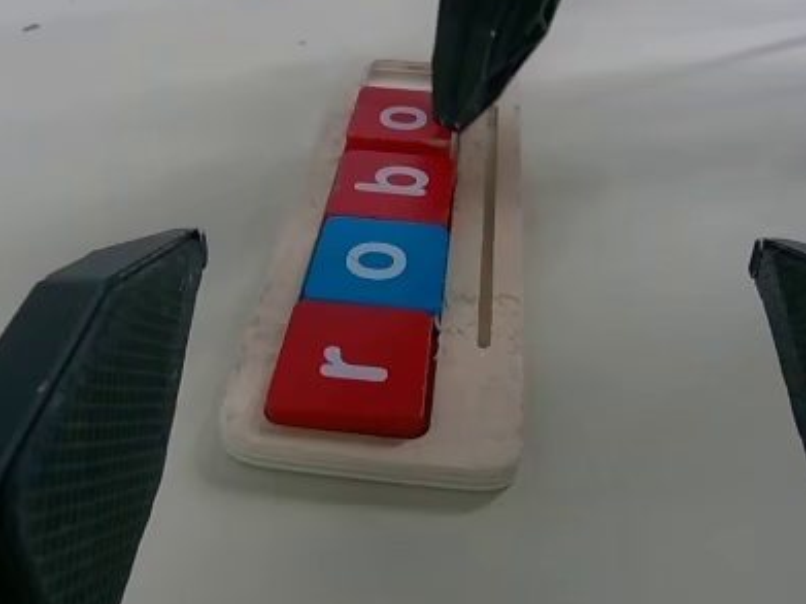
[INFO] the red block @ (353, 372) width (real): 3.2 cm
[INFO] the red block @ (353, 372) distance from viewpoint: 17.2 cm
